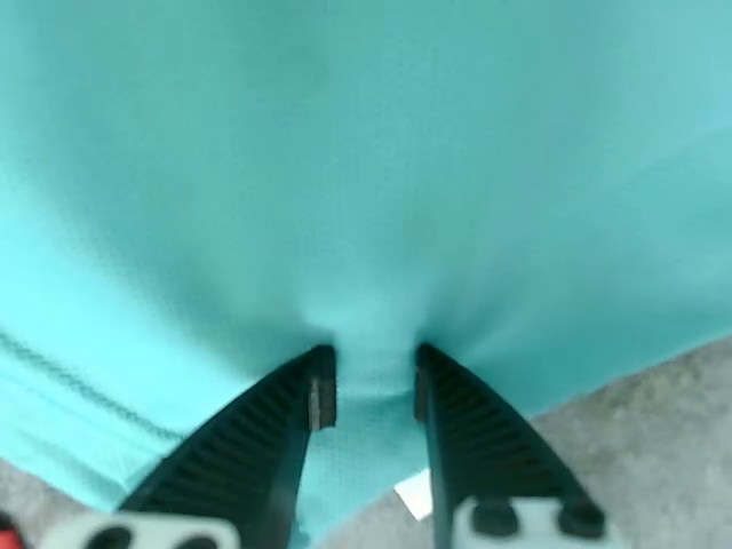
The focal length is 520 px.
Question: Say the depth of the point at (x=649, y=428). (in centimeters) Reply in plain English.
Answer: The camera is 13.8cm from the point at (x=649, y=428).

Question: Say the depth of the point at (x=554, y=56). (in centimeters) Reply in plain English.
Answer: The camera is 9.8cm from the point at (x=554, y=56).

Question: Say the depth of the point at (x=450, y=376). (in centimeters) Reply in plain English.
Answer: The camera is 11.3cm from the point at (x=450, y=376).

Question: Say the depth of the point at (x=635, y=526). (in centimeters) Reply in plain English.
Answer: The camera is 16.6cm from the point at (x=635, y=526).

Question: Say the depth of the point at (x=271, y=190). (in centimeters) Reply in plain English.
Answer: The camera is 11.0cm from the point at (x=271, y=190).

